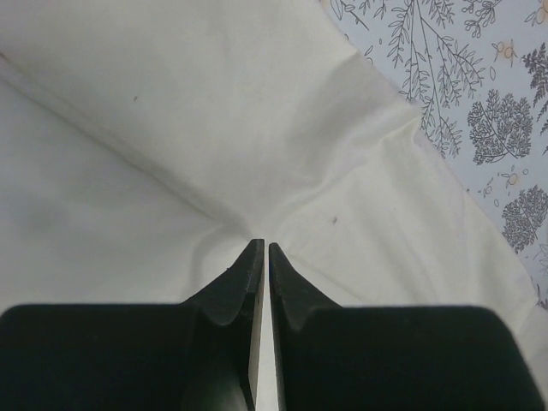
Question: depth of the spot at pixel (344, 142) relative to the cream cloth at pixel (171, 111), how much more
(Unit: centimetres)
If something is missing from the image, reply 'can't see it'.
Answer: Roughly 3.6cm

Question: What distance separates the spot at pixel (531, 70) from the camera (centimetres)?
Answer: Roughly 23.7cm

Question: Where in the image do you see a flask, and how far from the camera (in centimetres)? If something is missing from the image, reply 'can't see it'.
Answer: can't see it

